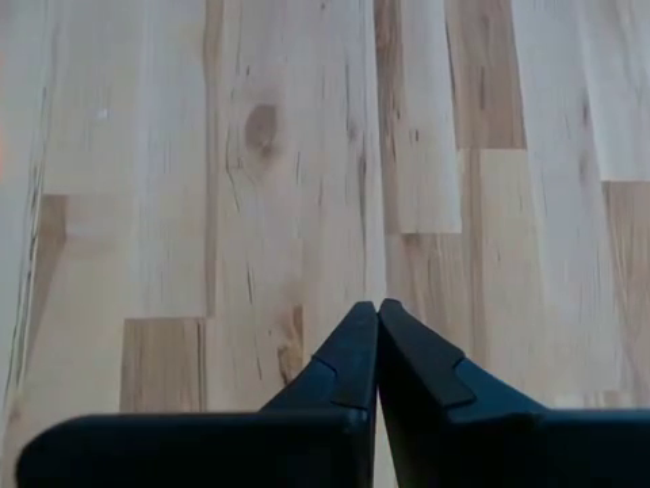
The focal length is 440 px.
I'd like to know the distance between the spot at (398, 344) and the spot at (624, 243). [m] roughly 0.233 m
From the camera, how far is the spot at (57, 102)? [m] roughly 0.236 m
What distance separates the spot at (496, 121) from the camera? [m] roughly 0.254 m
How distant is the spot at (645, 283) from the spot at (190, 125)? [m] roughly 0.270 m
